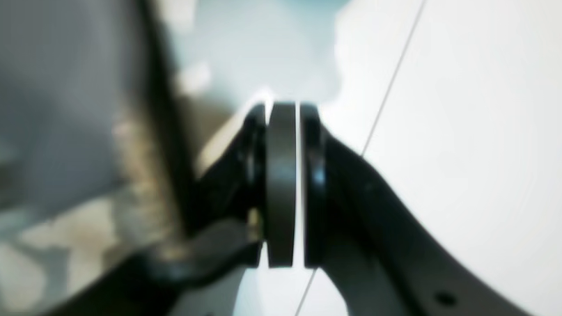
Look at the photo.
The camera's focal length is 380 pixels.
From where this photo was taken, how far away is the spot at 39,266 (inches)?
7.7 inches
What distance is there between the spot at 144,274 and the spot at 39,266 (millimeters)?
171 millimeters
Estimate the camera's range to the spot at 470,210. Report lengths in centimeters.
23.5 centimeters
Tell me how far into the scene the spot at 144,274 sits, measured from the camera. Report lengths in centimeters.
6.2 centimeters
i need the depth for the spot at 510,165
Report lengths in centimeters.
24.1 centimeters
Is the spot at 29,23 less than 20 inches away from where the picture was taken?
yes
